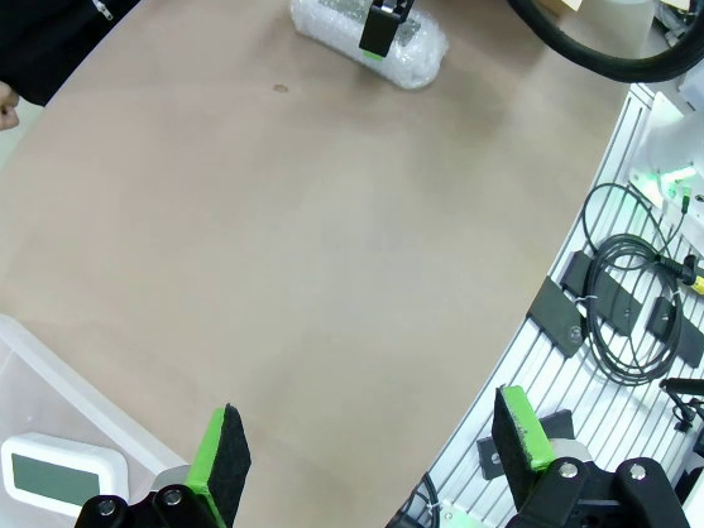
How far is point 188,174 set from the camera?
45.2 cm

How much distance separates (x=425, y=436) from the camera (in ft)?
1.45

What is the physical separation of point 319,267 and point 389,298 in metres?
0.08

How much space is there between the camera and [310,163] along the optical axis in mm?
467

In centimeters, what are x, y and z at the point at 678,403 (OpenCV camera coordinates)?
(50.5, 21.0, 55.5)

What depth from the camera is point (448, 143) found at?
1.596 feet

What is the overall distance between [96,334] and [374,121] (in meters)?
0.37

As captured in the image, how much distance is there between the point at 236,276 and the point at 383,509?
0.28 metres

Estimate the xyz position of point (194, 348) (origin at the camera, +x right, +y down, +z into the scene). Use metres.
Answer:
(-0.156, 0.083, 0.429)

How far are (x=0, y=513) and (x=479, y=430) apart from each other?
2.070 feet

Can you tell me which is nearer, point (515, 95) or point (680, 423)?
point (515, 95)

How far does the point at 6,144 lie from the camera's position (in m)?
1.27

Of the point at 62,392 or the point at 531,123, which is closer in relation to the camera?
the point at 62,392

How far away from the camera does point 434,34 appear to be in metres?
0.45

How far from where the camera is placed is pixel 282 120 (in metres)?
0.47

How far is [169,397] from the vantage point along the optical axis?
0.42 meters

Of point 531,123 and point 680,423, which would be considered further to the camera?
point 680,423

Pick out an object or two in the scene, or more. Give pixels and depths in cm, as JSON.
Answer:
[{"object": "bare clock", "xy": [61, 474], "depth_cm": 34.7}]
